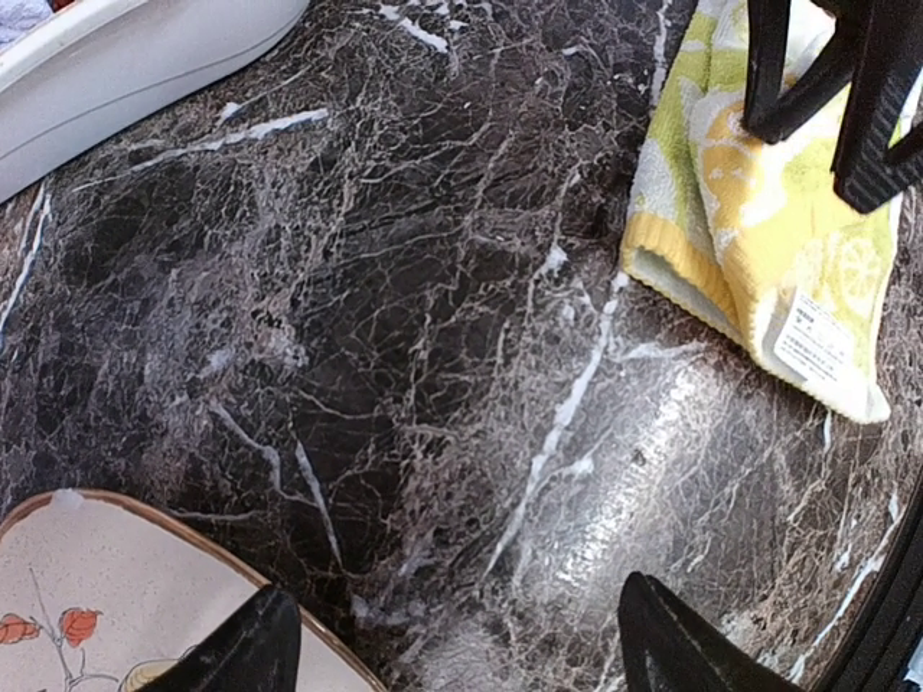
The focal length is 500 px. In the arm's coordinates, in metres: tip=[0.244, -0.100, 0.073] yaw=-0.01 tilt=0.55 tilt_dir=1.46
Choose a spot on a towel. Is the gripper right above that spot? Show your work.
Towel: pixel (742, 231)
Spot straight below the gripper: (448, 538)
Gap right in the picture ≈ 0.092 m
Gap up in the picture ≈ 0.093 m
Picture right, in the arm's axes = (cos(yaw), sin(yaw)) = (cos(-0.01), sin(-0.01)) = (1.000, -0.010)
Picture up, in the arm's axes = (-sin(yaw), cos(yaw)) = (0.010, 1.000)
Move = gap right × picture right + gap up × picture up = 0.092 × (1.000, -0.010) + 0.093 × (0.010, 1.000) = (0.093, 0.092) m
New position = tip + move = (0.244, -0.100) + (0.093, 0.092) = (0.337, -0.008) m
Length of the move = √(0.093² + 0.092²) = 0.131 m
Lined up (within 0.02 m)? 0.131 ≥ 0.02, so no
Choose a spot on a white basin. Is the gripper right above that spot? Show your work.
White basin: pixel (110, 61)
Spot straight below the gripper: (448, 538)
Gap right in the picture ≈ -0.104 m
Gap up in the picture ≈ 0.146 m
Picture right, in the arm's axes = (cos(yaw), sin(yaw)) = (cos(-0.01), sin(-0.01)) = (1.000, -0.010)
Picture up, in the arm's axes = (-sin(yaw), cos(yaw)) = (0.010, 1.000)
Move = gap right × picture right + gap up × picture up = -0.104 × (1.000, -0.010) + 0.146 × (0.010, 1.000) = (-0.103, 0.147) m
New position = tip + move = (0.244, -0.100) + (-0.103, 0.147) = (0.141, 0.047) m
Length of the move = √((-0.103)² + 0.147²) = 0.179 m
Lined up (within 0.02 m)? 0.179 ≥ 0.02, so no
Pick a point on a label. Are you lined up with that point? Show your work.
Label: pixel (812, 345)
Spot straight below the gripper: (448, 538)
Gap right in the picture ≈ 0.125 m
Gap up in the picture ≈ 0.058 m
Picture right, in the arm's axes = (cos(yaw), sin(yaw)) = (cos(-0.01), sin(-0.01)) = (1.000, -0.010)
Picture up, in the arm's axes = (-sin(yaw), cos(yaw)) = (0.010, 1.000)
Move = gap right × picture right + gap up × picture up = 0.125 × (1.000, -0.010) + 0.058 × (0.010, 1.000) = (0.126, 0.057) m
New position = tip + move = (0.244, -0.100) + (0.126, 0.057) = (0.370, -0.043) m
Length of the move = √(0.126² + 0.057²) = 0.138 m
Lined up (within 0.02 m)? 0.138 ≥ 0.02, so no
